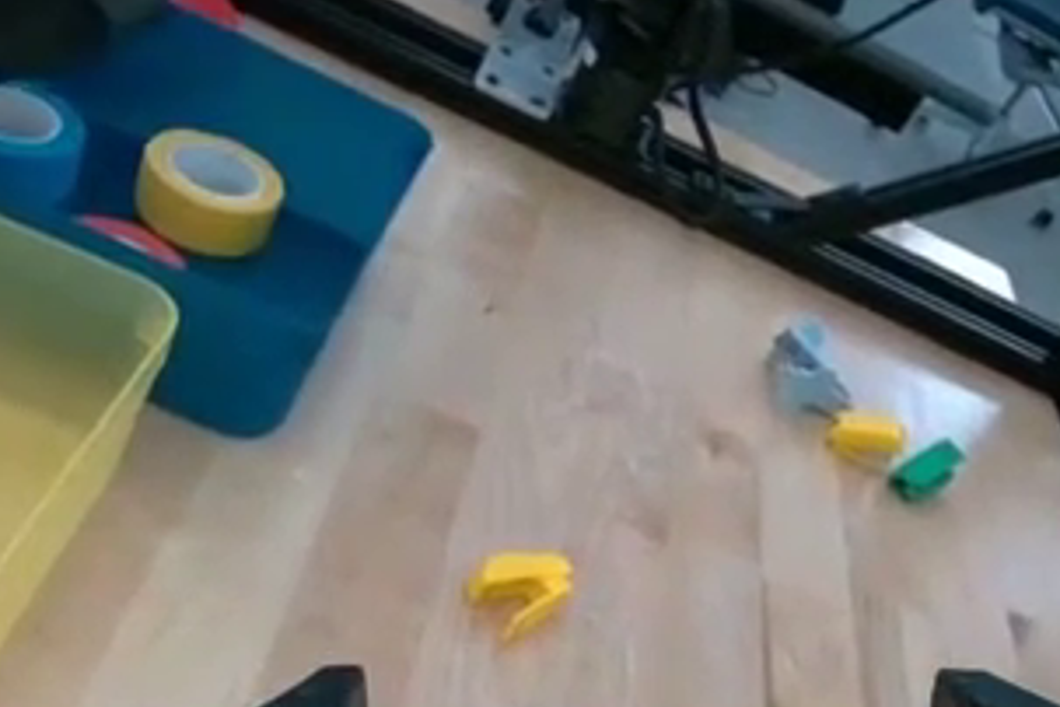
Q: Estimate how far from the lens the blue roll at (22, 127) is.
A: 46.9 cm
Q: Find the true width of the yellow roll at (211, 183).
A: 5.6 cm
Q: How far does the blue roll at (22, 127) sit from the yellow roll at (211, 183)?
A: 7.8 cm
